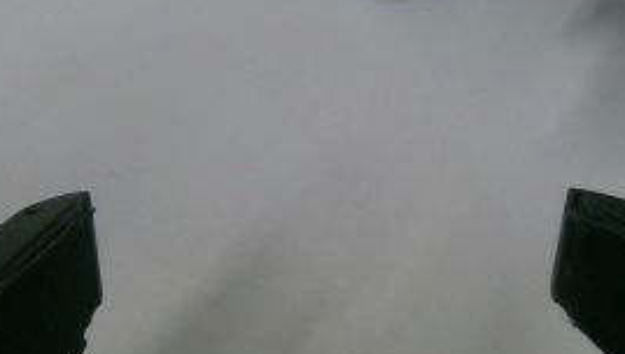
**Question:** The point at 574,108 is how far from the camera?
a) 52.8 cm b) 33.4 cm c) 21.1 cm
**Answer:** c

**Question:** What's the range from the camera to the point at 416,105?
a) 19.7 cm b) 53.5 cm c) 32.5 cm
**Answer:** a

**Question:** Is the point at 325,262 or is the point at 348,87 the farther one from the camera?
a) the point at 325,262 b) the point at 348,87
**Answer:** b

**Question:** How far is the point at 122,103 from where the picture was taken?
a) 9.7 cm b) 17.4 cm
**Answer:** b

**Question:** So how far away from us is the point at 343,108 in this picture?
a) 95.2 cm b) 32.5 cm c) 55.7 cm d) 19.0 cm
**Answer:** d

